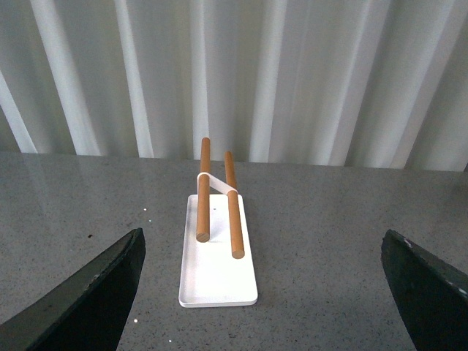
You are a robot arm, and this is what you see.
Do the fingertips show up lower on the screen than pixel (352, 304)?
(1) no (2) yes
(1)

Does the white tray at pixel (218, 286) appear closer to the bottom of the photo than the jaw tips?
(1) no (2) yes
(2)

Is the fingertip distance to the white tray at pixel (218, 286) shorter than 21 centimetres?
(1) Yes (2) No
(2)

